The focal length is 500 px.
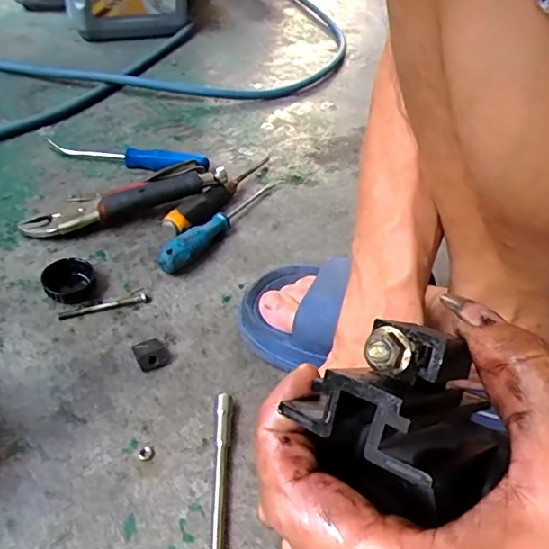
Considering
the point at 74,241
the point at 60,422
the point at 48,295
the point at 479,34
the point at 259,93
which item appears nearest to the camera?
the point at 479,34

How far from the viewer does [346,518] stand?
5.26 inches

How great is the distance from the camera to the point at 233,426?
38.4 cm

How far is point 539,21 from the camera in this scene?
0.547 ft

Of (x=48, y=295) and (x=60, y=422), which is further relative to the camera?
(x=48, y=295)

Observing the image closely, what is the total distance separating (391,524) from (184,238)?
393 millimetres

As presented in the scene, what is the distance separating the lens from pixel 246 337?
0.437 m

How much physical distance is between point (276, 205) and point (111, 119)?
0.281 meters

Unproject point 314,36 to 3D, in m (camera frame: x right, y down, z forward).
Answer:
(0.083, -0.495, 1.039)

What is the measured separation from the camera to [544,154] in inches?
7.80

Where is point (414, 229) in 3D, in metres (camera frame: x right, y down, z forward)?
(0.087, -0.028, 0.311)

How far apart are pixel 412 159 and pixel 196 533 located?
27.9 centimetres

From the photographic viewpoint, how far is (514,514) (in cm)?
12.9

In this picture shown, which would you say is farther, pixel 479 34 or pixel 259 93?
pixel 259 93

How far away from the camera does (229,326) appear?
1.491ft

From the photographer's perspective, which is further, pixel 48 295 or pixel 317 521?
pixel 48 295

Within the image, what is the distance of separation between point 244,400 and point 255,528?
98 millimetres

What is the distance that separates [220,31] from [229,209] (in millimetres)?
609

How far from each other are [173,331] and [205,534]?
0.175 metres

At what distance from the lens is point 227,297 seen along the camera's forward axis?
0.482 metres

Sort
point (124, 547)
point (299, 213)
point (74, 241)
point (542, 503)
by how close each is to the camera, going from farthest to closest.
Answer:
point (299, 213), point (74, 241), point (124, 547), point (542, 503)

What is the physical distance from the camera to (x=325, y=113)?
2.591 feet

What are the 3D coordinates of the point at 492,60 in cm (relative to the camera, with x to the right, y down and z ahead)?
(7.8, -7.7, 17.9)
